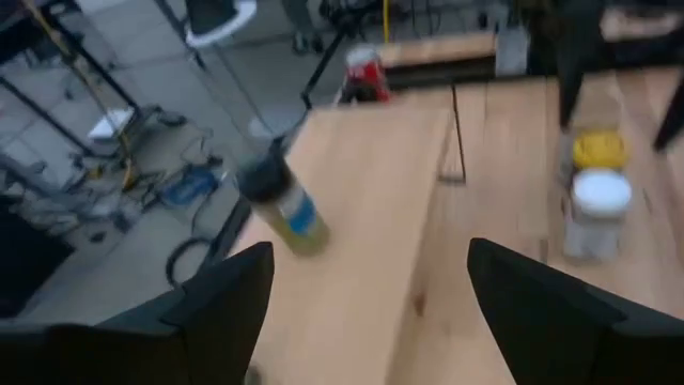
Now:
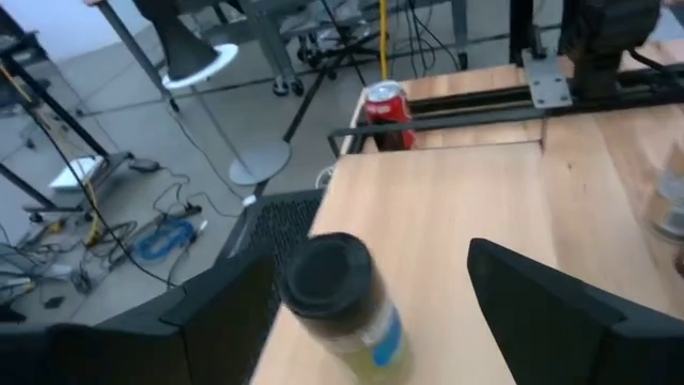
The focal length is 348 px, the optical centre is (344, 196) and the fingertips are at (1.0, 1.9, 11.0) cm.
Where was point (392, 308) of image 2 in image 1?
[304, 195]
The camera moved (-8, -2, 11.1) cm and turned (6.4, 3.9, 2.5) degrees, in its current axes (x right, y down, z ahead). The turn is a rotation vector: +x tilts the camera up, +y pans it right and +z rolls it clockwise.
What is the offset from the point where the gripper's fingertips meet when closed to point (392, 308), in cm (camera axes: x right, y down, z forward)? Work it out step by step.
Same point in image 1: (304, 195)
Lens distortion: small
With the camera's turn undone = (304, 195) rotated by (-6.4, -3.9, -2.5) degrees = (280, 237)
Parallax in x = 280 − 392 = -112 px
Pixels from centre = 280 − 344 = -64 px
Depth = (focal length × move right − pixels from centre × move ahead) / parallax = (348 × (-8) − (-64) × 11.1) / (-112) = (-2784 − (-710.4)) / (-112) = -2073.6 / (-112) = 18.5 cm
Right of the camera = (x − centre x) × depth / focal length = (392 − 344) × 18.5 / 348 = 2.6 cm
Down from the camera = (y − centre y) × depth / focal length = (308 − 196) × 18.5 / 348 = 6.0 cm
From the fingertips = (right, down, depth) − fingertips = (2.6, 6.0, 18.5) − (1.0, 1.9, 11.0) = (1.6, 4.1, 7.5) cm
Is that point where the fingertips would close? no
